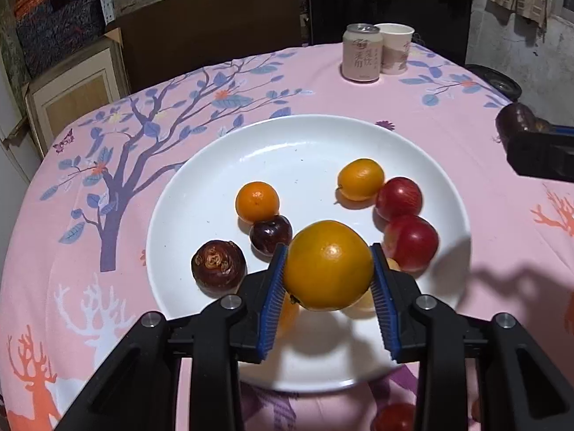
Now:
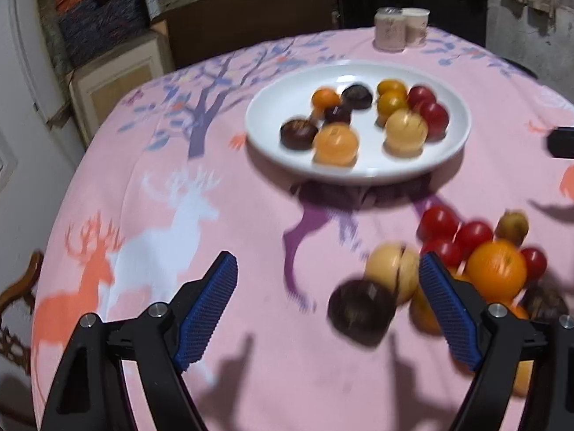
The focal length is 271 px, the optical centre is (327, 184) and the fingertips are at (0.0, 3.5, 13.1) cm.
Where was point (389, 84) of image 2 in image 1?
[354, 172]
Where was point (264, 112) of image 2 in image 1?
[175, 214]
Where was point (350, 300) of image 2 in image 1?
out of view
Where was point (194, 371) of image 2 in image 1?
out of view
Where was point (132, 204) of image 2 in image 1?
[52, 330]
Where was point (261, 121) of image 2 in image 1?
[169, 233]
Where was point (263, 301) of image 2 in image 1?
out of view
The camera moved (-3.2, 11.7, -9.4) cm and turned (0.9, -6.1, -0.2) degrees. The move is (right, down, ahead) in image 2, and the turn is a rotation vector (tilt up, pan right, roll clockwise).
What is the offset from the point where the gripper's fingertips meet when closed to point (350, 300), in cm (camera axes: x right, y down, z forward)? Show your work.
In image 1: out of view, so can't triangulate
Depth by eye: about 14.5 cm
Right of the camera: about 1.3 cm
Down from the camera: about 6.6 cm
Offset = (right, down, depth) - fingertips = (1.3, 6.6, 14.5) - (0.0, 3.5, 13.1) = (1.3, 3.1, 1.4) cm
Would closing now pinch that exact spot? no
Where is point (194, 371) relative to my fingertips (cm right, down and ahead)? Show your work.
In image 1: out of view, so can't triangulate
Depth by eye: about 13.1 cm
Right of the camera: about -8.8 cm
Down from the camera: about 12.3 cm
Offset = (right, down, depth) - fingertips = (-8.8, 12.3, 13.1) - (0.0, 3.5, 13.1) = (-8.8, 8.8, 0.0) cm
Would closing now pinch that exact spot? no
